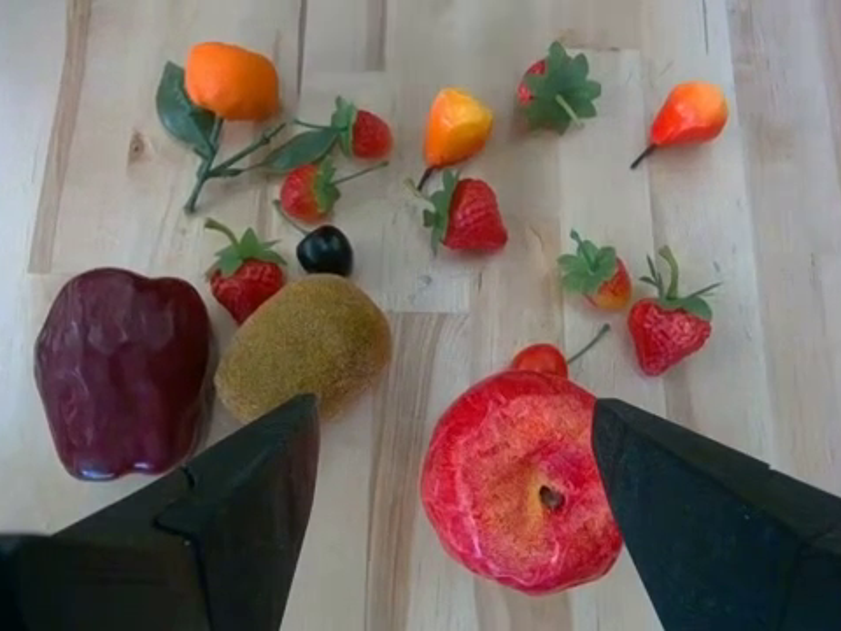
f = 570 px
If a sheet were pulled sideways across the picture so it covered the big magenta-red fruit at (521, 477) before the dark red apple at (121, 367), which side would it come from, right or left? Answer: Right.
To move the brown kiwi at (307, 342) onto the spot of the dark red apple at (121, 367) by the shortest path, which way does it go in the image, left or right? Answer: Left.
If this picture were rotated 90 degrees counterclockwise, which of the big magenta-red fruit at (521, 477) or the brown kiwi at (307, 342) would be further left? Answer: The brown kiwi.
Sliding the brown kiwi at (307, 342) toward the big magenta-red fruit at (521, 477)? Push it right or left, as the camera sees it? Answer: Right.
